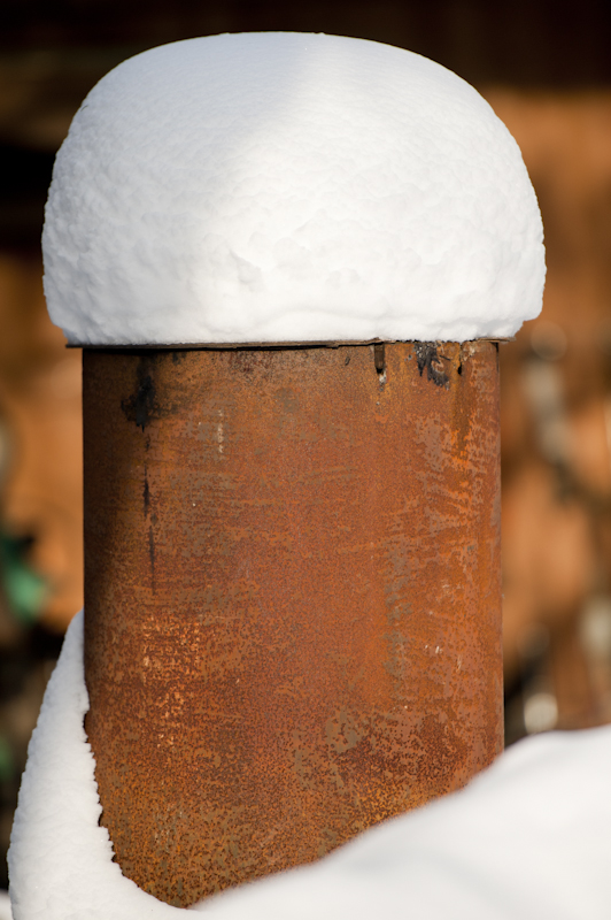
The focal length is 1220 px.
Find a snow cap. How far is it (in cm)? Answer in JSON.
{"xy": [287, 201], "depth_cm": 47.0}
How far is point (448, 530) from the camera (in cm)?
51.9
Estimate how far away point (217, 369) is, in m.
0.493
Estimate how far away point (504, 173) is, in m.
0.525
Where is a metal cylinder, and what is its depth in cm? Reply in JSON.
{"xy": [286, 595], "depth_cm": 49.3}
